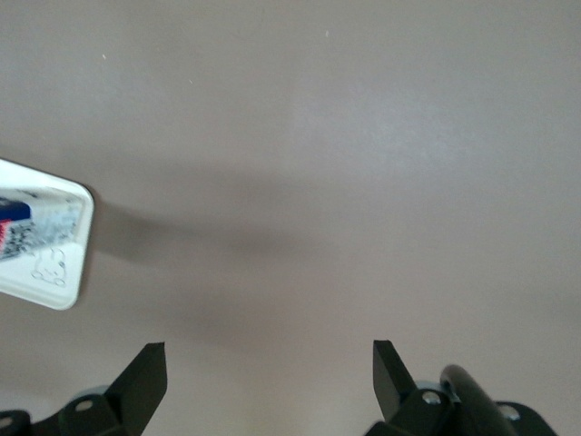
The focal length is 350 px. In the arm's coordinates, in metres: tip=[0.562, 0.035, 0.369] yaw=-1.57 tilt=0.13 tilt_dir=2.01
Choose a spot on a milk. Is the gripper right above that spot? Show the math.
Milk: pixel (13, 218)
Going straight down, the gripper lands at: (312, 216)
Gap right in the picture ≈ -0.355 m
Gap up in the picture ≈ 0.021 m
Picture right, in the arm's axes = (cos(yaw), sin(yaw)) = (cos(-1.57), sin(-1.57)) = (0.001, -1.000)
Picture up, in the arm's axes = (-sin(yaw), cos(yaw)) = (1.000, 0.001)
Move = gap right * picture right + gap up * picture up = -0.355 * (0.001, -1.000) + 0.021 * (1.000, 0.001) = (0.021, 0.355) m
Target = tip + move = (0.562, 0.035) + (0.021, 0.355) = (0.583, 0.390) m
Distance to move = sqrt(0.021^2 + 0.355^2) = 0.356 m
Lined up (within 0.02 m)? 0.356 >= 0.02, so no
